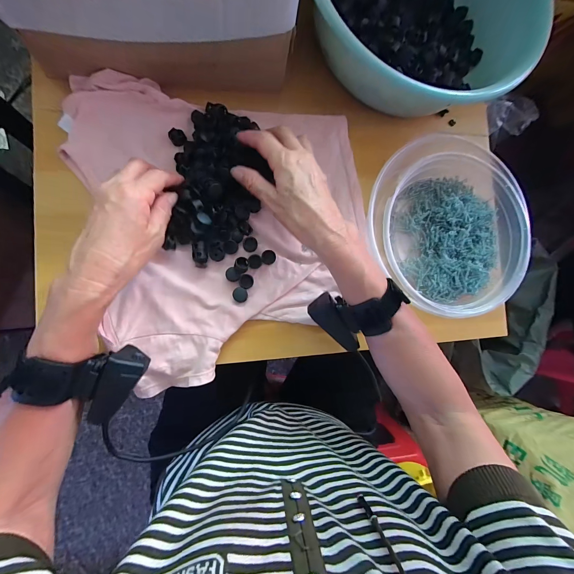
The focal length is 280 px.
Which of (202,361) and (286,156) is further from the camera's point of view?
(202,361)

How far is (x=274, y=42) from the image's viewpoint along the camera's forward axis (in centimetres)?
28.7

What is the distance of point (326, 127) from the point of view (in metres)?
0.36

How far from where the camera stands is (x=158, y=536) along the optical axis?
0.661 feet

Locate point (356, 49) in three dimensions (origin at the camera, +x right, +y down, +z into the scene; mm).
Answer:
(72, -246, 287)

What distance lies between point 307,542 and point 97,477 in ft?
2.80

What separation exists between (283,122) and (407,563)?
0.43 meters

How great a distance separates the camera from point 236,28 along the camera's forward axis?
264mm

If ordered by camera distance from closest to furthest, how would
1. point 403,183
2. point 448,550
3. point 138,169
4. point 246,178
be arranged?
1. point 448,550
2. point 138,169
3. point 246,178
4. point 403,183

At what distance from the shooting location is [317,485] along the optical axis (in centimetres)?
25.3

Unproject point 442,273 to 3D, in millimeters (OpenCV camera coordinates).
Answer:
(206, -18, 367)

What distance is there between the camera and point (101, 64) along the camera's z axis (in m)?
0.29

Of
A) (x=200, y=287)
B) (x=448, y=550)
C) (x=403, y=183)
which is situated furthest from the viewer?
(x=403, y=183)

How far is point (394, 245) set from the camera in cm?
37.4

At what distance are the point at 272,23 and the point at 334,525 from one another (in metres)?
0.43

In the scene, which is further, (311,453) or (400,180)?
(400,180)

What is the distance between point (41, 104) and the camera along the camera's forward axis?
0.31 meters

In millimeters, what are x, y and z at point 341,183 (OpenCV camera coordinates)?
(71, -135, 362)

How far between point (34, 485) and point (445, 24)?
676 mm

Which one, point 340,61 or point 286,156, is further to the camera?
point 340,61

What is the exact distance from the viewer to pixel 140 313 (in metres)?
0.31

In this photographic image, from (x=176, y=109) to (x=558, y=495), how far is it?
2.696 ft

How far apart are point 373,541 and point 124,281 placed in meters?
0.27
